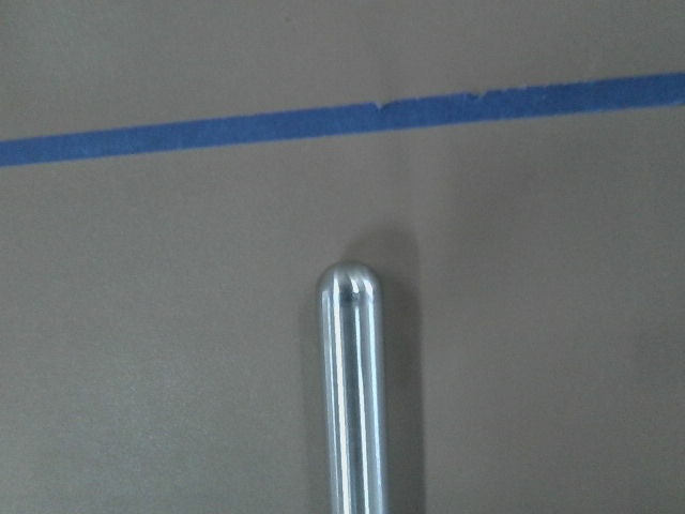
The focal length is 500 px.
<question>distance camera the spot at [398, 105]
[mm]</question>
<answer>The depth is 173 mm.</answer>
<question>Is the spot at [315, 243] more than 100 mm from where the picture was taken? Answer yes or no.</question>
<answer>yes</answer>
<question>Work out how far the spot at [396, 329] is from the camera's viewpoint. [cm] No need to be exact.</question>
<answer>19 cm.</answer>
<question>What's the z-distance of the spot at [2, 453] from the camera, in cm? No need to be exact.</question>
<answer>That's 23 cm.</answer>
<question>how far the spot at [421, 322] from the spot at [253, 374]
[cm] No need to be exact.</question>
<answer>Around 7 cm, point to point.</answer>
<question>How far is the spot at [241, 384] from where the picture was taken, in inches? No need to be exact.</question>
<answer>It's 8 in away.</answer>
